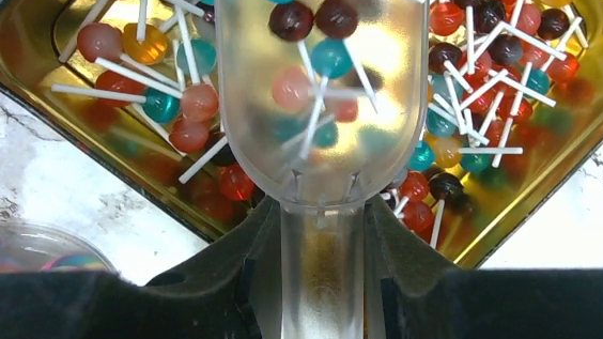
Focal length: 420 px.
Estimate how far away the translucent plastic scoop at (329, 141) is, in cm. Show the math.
Physical size ≈ 5.5 cm
Endpoints: (230, 141), (415, 141)
Apparent size = 415 - 230 = 185 px
Distance = focal length · physical size / apparent size = 420 · 5.5 / 185 = 12.5 cm
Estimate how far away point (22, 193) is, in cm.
16.3
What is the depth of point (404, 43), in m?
0.124
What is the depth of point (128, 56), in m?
0.145
